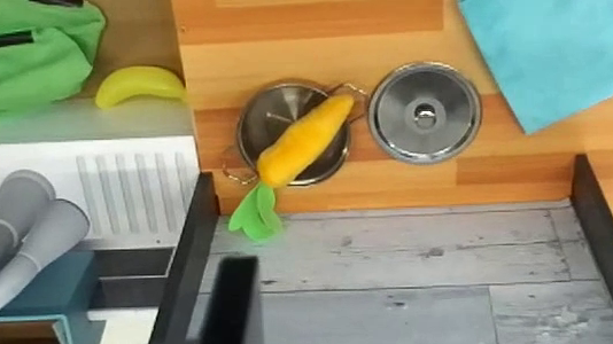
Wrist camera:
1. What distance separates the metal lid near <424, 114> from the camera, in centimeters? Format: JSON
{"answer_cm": 72.4}
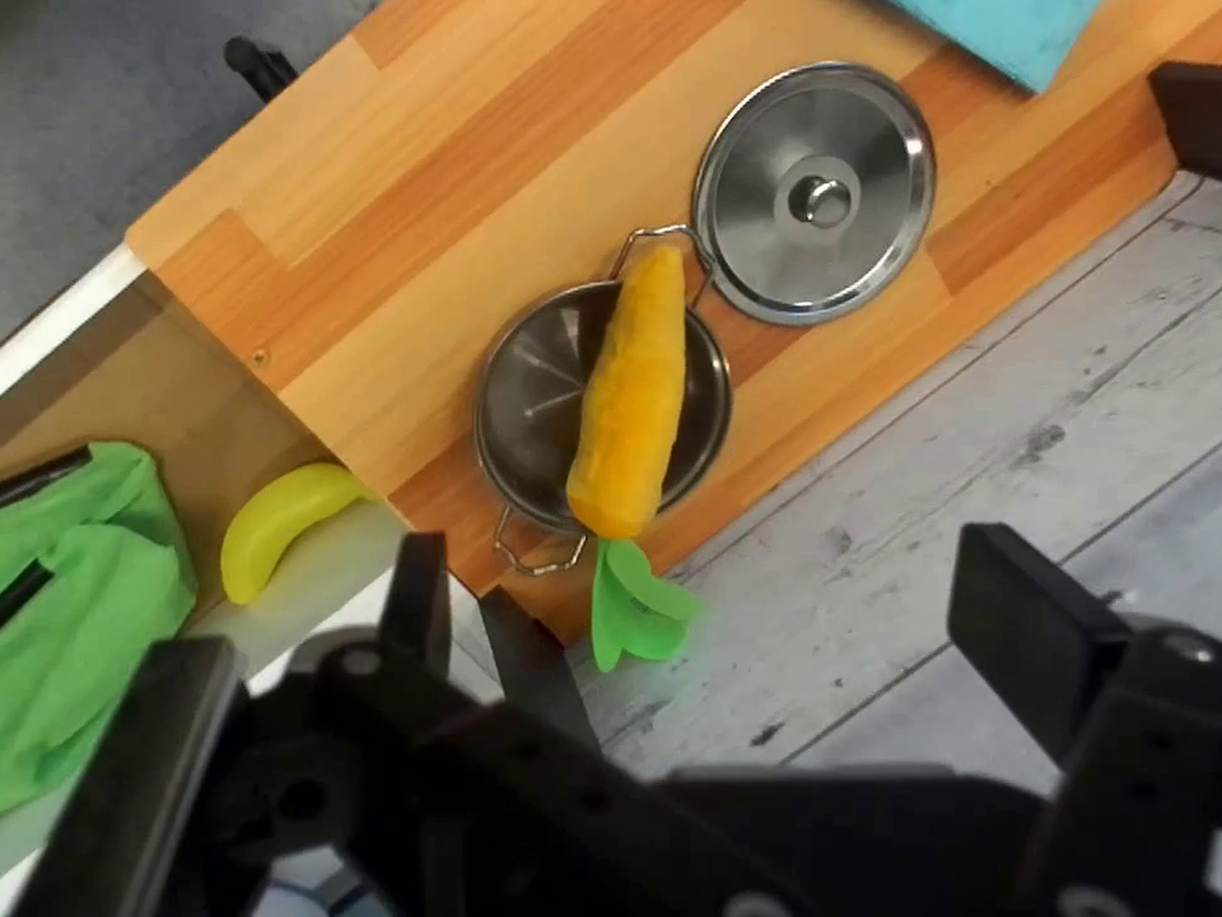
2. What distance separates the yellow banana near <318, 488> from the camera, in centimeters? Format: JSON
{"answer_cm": 44.8}
